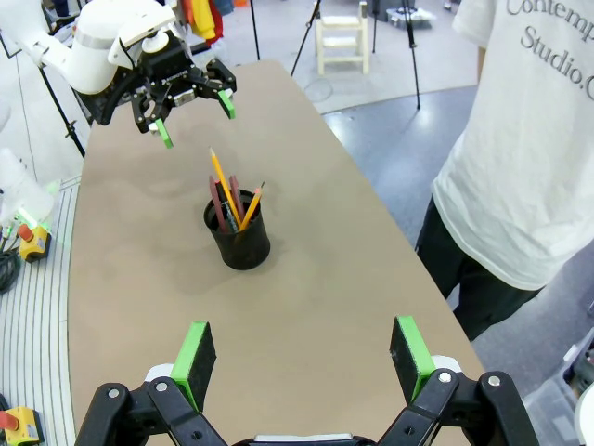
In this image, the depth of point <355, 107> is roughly 237 centimetres.
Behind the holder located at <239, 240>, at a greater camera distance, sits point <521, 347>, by 78 centimetres.
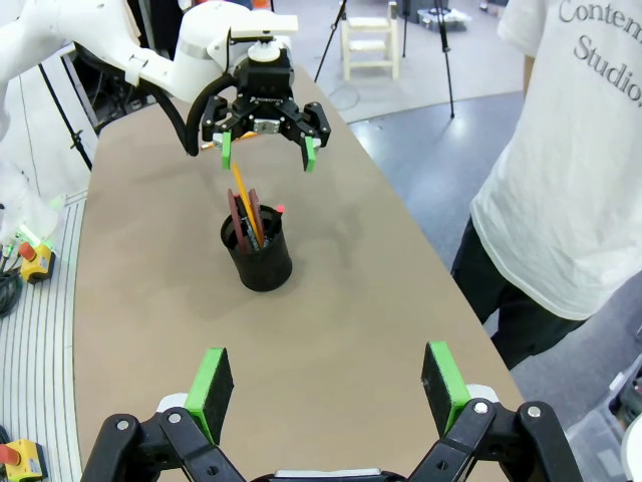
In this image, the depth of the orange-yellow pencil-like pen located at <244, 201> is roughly 47 centimetres.
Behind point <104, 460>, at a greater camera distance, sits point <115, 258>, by 51 centimetres.
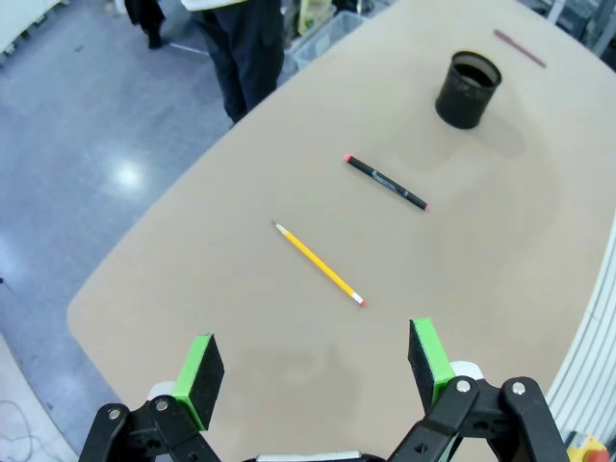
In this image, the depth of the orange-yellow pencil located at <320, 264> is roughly 44 centimetres.
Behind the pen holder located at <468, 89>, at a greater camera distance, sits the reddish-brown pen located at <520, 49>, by 16 centimetres.
